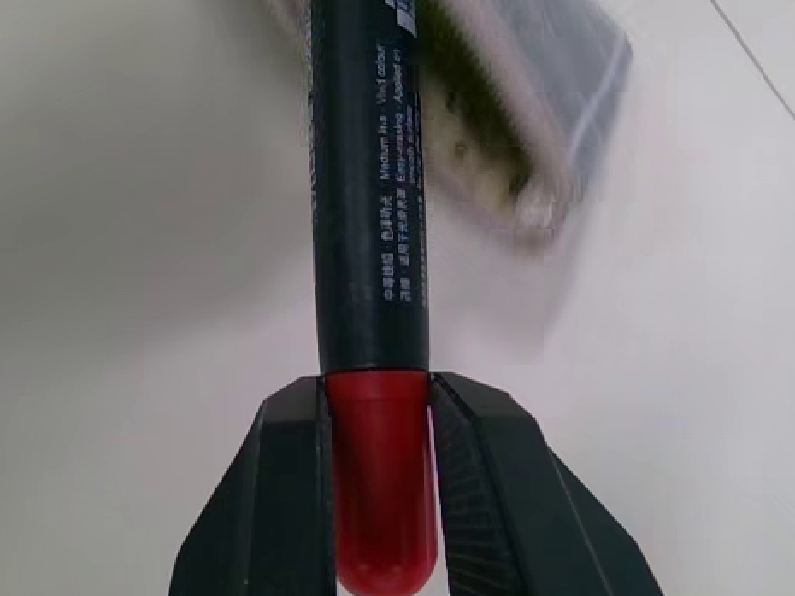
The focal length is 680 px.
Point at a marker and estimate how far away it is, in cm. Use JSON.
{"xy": [365, 94], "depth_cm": 10.1}
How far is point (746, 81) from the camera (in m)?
0.26
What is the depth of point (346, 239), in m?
0.10
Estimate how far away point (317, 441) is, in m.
0.07
